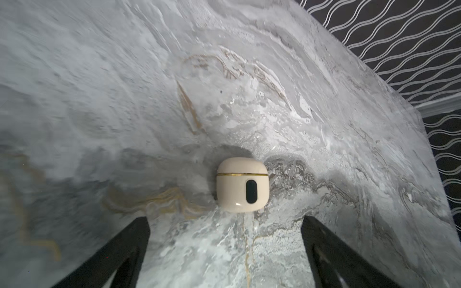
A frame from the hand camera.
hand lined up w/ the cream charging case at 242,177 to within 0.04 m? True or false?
True.

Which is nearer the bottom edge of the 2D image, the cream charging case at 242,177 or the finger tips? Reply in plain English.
The finger tips are nearer the bottom of the 2D image than the cream charging case at 242,177.

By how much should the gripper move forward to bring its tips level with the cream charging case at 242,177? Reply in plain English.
0.049 m or so.

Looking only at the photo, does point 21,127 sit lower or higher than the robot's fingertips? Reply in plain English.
In the photo, point 21,127 appears higher than the robot's fingertips.

